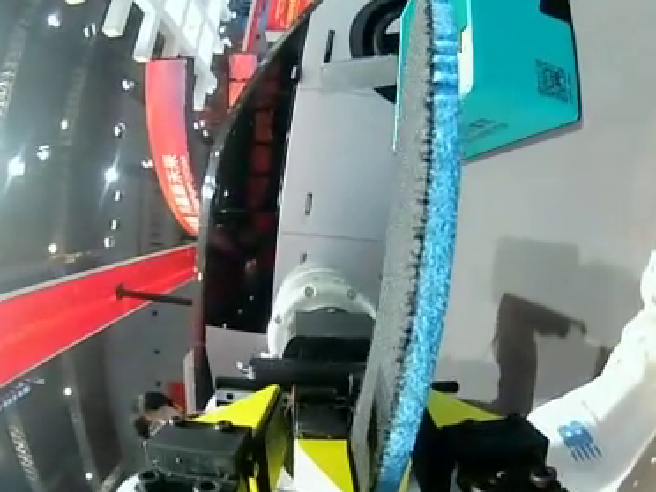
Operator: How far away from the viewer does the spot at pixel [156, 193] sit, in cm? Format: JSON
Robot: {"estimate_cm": 633.7}
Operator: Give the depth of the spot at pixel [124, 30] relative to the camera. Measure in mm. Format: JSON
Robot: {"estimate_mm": 5204}
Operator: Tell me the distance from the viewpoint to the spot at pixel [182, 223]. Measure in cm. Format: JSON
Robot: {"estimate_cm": 624.9}
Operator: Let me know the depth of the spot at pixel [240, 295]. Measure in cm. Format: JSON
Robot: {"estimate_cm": 268.8}
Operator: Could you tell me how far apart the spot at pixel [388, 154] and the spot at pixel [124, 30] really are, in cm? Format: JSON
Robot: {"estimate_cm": 587.3}
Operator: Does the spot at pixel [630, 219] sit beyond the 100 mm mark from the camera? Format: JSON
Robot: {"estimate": true}
